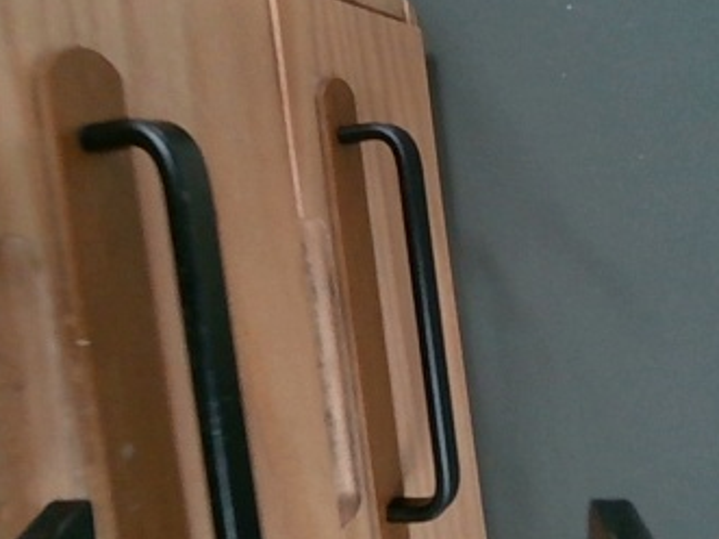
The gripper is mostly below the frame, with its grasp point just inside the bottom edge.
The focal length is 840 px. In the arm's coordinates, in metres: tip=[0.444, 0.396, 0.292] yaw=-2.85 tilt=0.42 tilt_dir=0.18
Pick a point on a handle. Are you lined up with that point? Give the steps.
Handle: pixel (170, 148)
Spot straight below the gripper: (614, 280)
Error right in the picture ≈ -0.066 m
Error up in the picture ≈ 0.069 m
Picture right, in the arm's axes = (cos(yaw), sin(yaw)) = (cos(-2.85), sin(-2.85)) = (-0.958, -0.287)
Picture up, in the arm's axes = (-sin(yaw), cos(yaw)) = (0.287, -0.958)
Move = error right * picture right + error up * picture up = -0.066 * (-0.958, -0.287) + 0.069 * (0.287, -0.958) = (0.083, -0.047) m
Target = tip + move = (0.444, 0.396) + (0.083, -0.047) = (0.527, 0.349) m
Distance to move = sqrt(0.083^2 + (-0.047)^2) = 0.095 m
Lined up (within 0.02 m)? 0.095 >= 0.02, so no
